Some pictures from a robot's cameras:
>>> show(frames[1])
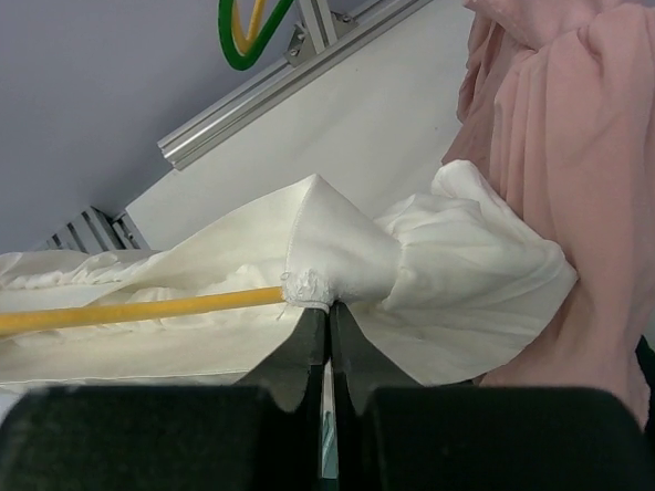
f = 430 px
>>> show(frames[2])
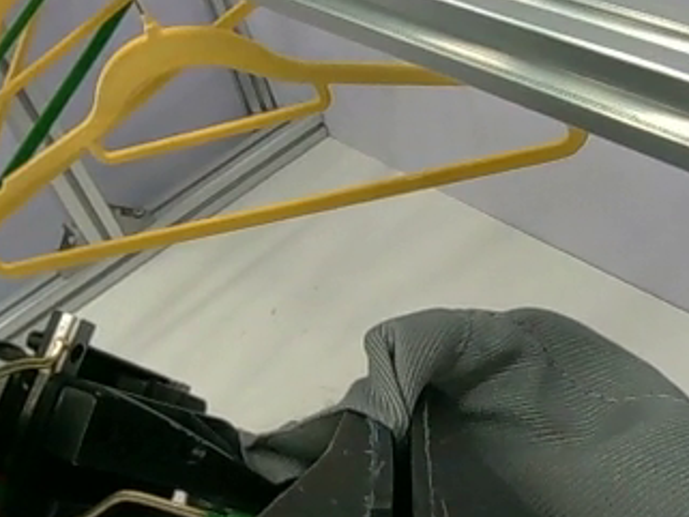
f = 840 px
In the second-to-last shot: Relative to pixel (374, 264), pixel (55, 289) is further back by 0.047 metres.
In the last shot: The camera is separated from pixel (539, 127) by 0.764 metres.
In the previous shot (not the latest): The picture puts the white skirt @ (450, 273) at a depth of 0.153 metres.
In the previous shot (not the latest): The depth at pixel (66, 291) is 0.195 metres.
